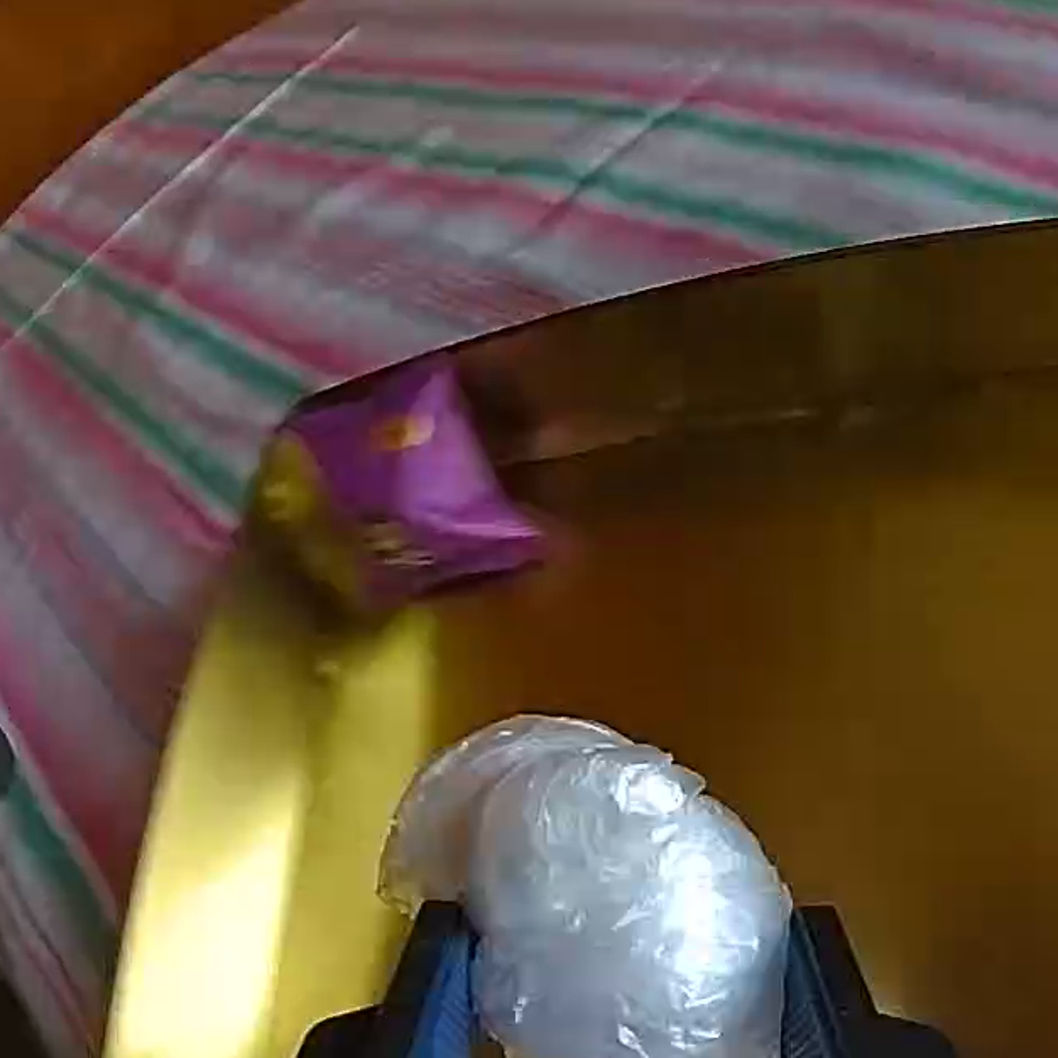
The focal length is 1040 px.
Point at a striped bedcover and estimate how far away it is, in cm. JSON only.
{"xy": [634, 90], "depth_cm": 40.9}
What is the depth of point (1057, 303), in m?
0.236
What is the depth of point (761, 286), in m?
0.247
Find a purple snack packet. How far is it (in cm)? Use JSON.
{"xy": [381, 487], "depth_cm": 26.5}
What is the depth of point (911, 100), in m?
0.342
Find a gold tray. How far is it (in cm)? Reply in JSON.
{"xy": [1019, 570], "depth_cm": 23.6}
